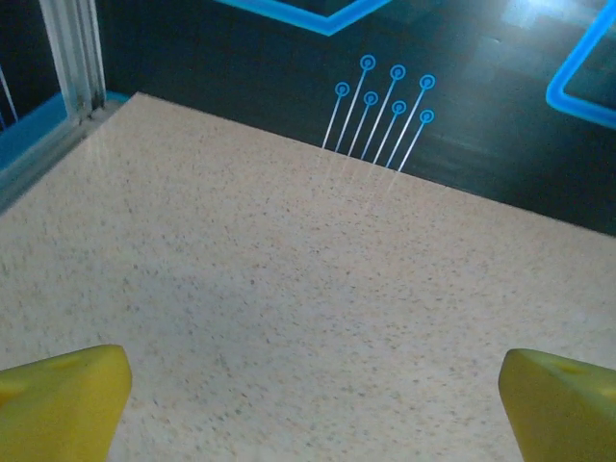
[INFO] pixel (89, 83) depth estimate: 47cm
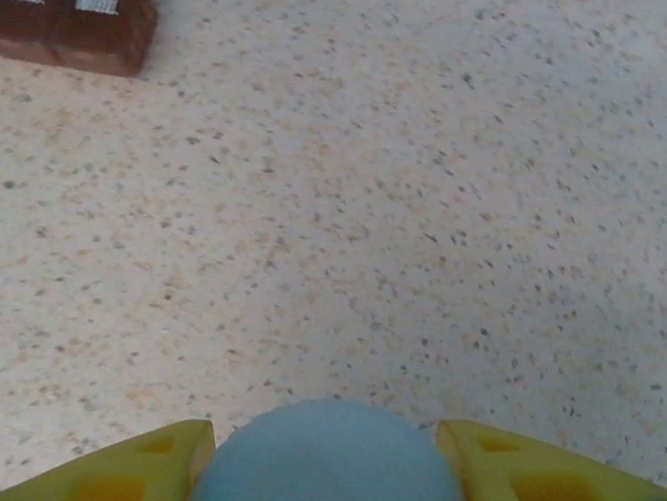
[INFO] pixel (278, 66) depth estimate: 21cm
